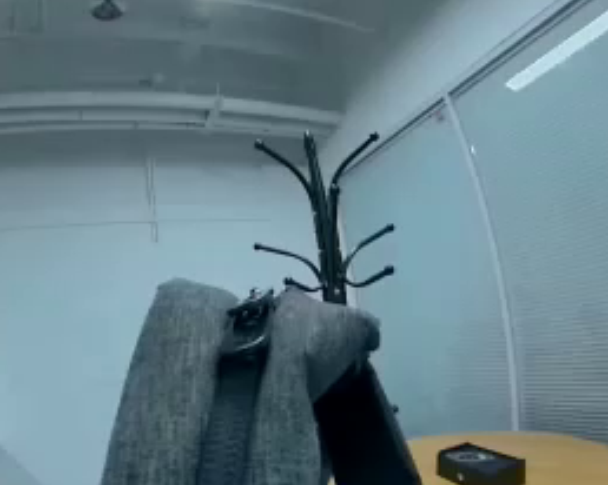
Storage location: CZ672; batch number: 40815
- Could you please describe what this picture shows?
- A grey fabric item with a dark strap and buckle is in the foreground of a room, with a black coat rack behind it, a dark box on a wooden-looking table, and glass panels to the right.
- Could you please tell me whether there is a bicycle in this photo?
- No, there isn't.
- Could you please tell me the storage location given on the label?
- CZ672
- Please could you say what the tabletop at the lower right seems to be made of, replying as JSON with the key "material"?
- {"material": "wood or wood-effect laminate"}
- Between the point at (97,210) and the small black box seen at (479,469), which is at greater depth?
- the point at (97,210)
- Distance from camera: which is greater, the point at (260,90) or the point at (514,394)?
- the point at (260,90)
